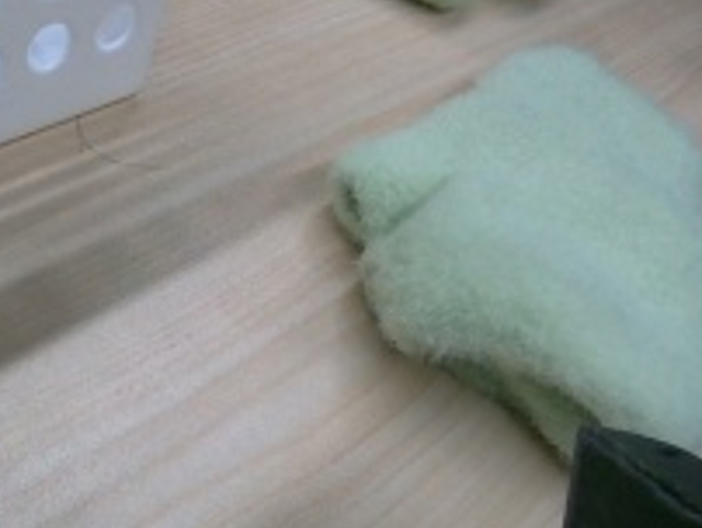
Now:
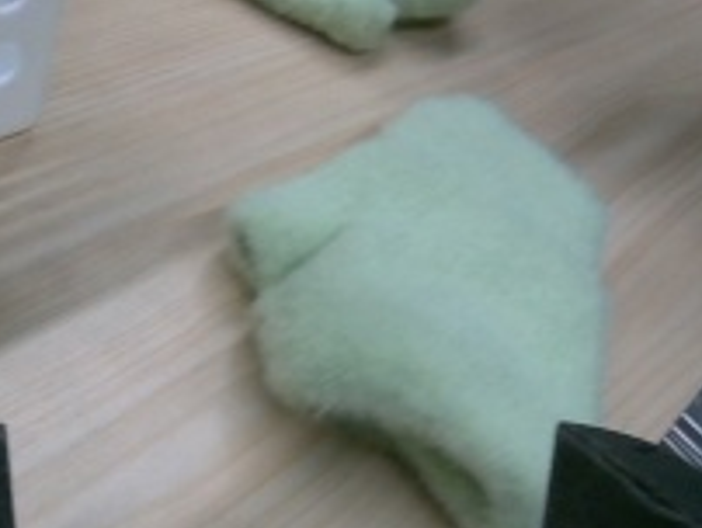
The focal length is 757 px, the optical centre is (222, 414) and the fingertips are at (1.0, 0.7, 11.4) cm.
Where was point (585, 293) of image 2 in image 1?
[692, 237]
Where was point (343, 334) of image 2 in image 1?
[460, 278]
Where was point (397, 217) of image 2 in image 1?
[501, 166]
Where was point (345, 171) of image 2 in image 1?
[445, 124]
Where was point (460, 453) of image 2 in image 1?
[580, 390]
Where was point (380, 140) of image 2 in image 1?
[477, 93]
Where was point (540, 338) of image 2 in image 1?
[651, 282]
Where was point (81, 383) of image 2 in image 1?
[203, 333]
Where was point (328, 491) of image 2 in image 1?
[440, 435]
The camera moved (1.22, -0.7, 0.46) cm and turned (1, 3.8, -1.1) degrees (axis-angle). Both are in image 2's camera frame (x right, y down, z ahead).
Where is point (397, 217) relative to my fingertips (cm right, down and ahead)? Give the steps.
In image 1: (501, 166)
Lens distortion: small
Without the rotation = (501, 166) rotated by (-1, -3.8, 1.1) degrees = (448, 191)
Parallax in x = 448 − 397 = 51 px
Pixels from centre = 448 − 222 = 226 px
Depth = (focal length × move right − pixels from centre × move ahead) ÷ parallax = (757 × 1.22 − 226 × 0.46) ÷ 51 = (923.54 − 103.96) ÷ 51 = 819.58 ÷ 51 = 16.1 cm
Right of the camera = (x − centre x) × depth ÷ focal length = (397 − 222) × 16.1 ÷ 757 = 3.7 cm
Down from the camera = (y − centre y) × depth ÷ focal length = (217 − 414) × 16.1 ÷ 757 = -4.2 cm
From the fingertips = (right, down, depth) − fingertips = (3.7, -4.2, 16.1) − (1.0, 0.7, 11.4) = (2.7, -4.9, 4.7) cm
Would the fingertips close on that exact spot? no
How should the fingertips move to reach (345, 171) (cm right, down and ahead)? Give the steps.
In image 1: (445, 124)
Lens distortion: small
Without the rotation = (445, 124) rotated by (-1, -3.8, 1.1) degrees = (395, 148)
Parallax in x = 395 − 345 = 50 px
Pixels from centre = 395 − 222 = 173 px
Depth = (focal length × move right − pixels from centre × move ahead) ÷ parallax = (757 × 1.22 − 173 × 0.46) ÷ 50 = (923.54 − 79.58) ÷ 50 = 843.96 ÷ 50 = 16.9 cm
Right of the camera = (x − centre x) × depth ÷ focal length = (345 − 222) × 16.9 ÷ 757 = 2.7 cm
Down from the camera = (y − centre y) × depth ÷ focal length = (171 − 414) × 16.9 ÷ 757 = -5.4 cm
From the fingertips = (right, down, depth) − fingertips = (2.7, -5.4, 16.9) − (1.0, 0.7, 11.4) = (1.7, -6.1, 5.5) cm
Would the fingertips close on that exact spot? no
